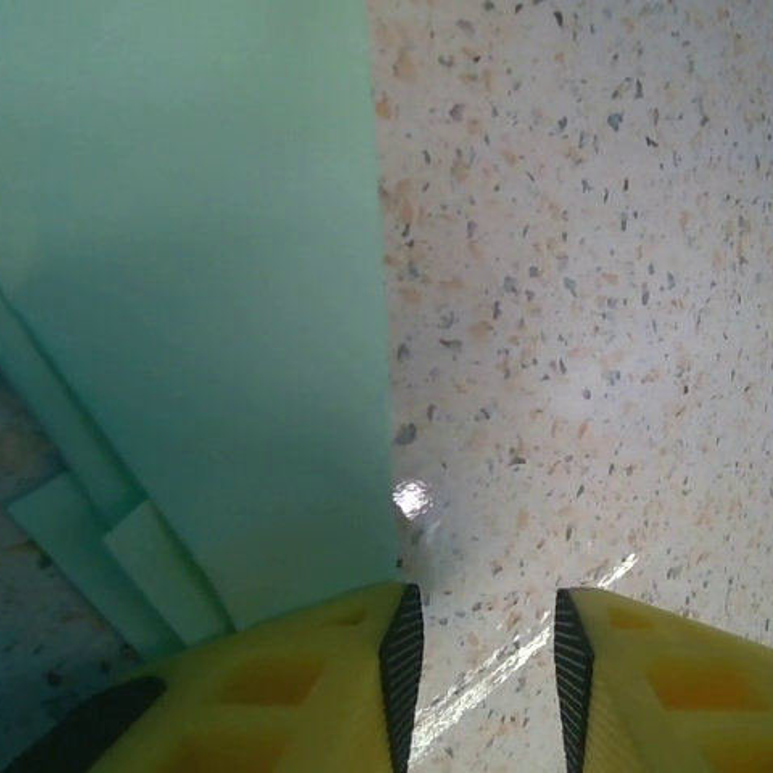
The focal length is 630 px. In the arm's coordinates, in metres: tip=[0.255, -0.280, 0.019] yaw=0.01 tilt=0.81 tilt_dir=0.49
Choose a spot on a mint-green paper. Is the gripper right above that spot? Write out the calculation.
Mint-green paper: at (173, 169)
Spot straight below the gripper: (438, 589)
Gap right in the image ~ -0.036 m
Gap up in the image ~ 0.061 m
Image right, in the arm's axes = (cos(yaw), sin(yaw)) = (cos(0.01), sin(0.01)) = (1.000, 0.010)
Image up, in the arm's axes = (-sin(yaw), cos(yaw)) = (-0.010, 1.000)
Move = gap right * image right + gap up * image up = -0.036 * (1.000, 0.010) + 0.061 * (-0.010, 1.000) = (-0.037, 0.061) m
New position = tip + move = (0.255, -0.280) + (-0.037, 0.061) = (0.218, -0.219) m
Distance to move = sqrt((-0.037)**2 + 0.061**2) = 0.071 m
Lined up (within 0.02 m)? 0.071 >= 0.02, so no
